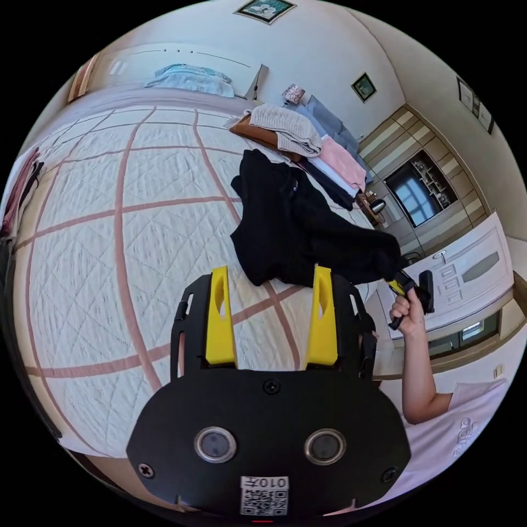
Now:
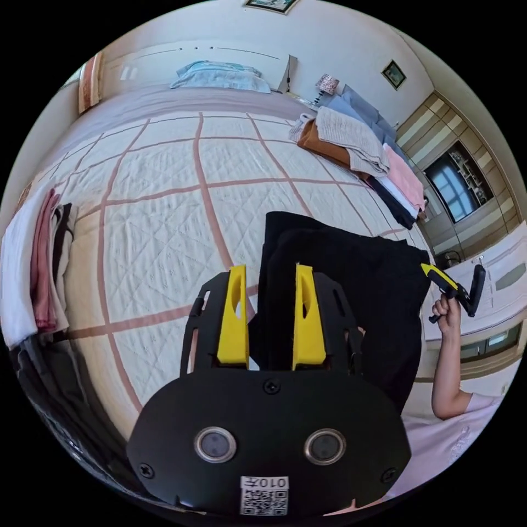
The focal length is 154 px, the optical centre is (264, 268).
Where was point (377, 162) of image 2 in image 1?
[307, 143]
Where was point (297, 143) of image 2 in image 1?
[230, 129]
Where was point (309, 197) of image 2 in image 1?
[216, 159]
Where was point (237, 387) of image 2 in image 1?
on the gripper
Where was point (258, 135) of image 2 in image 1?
[194, 122]
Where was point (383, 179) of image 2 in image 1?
[316, 160]
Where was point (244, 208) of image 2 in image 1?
[149, 161]
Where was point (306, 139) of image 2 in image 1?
[237, 125]
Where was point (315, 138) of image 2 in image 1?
[245, 123]
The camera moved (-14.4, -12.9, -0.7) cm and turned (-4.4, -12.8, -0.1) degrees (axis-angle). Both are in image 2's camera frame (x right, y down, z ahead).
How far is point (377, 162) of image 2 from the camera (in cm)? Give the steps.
In image 1: (307, 143)
Lens distortion: too large to triangulate
Depth ~ 37.5 cm
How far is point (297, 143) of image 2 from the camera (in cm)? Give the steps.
In image 1: (230, 129)
Lens distortion: too large to triangulate
Depth ~ 40.1 cm
